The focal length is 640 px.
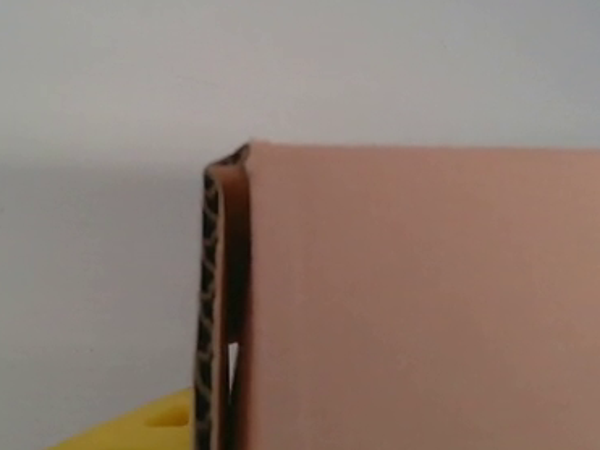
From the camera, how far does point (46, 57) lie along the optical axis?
0.301m

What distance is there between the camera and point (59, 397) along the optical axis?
0.218 m

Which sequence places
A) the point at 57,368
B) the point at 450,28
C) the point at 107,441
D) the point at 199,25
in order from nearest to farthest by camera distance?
the point at 107,441
the point at 57,368
the point at 199,25
the point at 450,28

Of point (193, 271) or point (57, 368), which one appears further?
point (193, 271)

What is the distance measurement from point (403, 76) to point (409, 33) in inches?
1.73

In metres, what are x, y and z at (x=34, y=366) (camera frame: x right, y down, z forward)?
(-0.095, 0.051, 0.221)

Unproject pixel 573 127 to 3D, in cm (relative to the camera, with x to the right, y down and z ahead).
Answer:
(16.3, -5.9, 39.3)

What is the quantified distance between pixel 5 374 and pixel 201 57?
0.191 metres

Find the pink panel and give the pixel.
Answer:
[500, 366]

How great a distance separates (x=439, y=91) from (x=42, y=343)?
0.260m

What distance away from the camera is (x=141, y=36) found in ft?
1.078

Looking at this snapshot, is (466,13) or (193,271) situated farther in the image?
(466,13)

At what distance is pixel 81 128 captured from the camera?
28.4 cm

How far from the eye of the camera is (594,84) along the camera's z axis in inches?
16.69

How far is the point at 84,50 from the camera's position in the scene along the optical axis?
311mm

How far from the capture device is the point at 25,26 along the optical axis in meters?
0.308

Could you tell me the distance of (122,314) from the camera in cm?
24.1

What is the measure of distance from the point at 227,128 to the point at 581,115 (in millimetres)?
227
